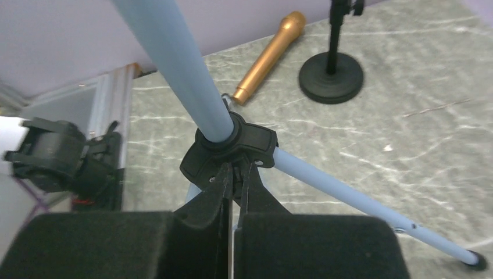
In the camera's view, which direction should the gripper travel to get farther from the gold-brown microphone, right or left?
left
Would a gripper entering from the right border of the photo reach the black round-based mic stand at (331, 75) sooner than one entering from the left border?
yes
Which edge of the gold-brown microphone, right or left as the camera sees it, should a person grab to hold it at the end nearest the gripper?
left
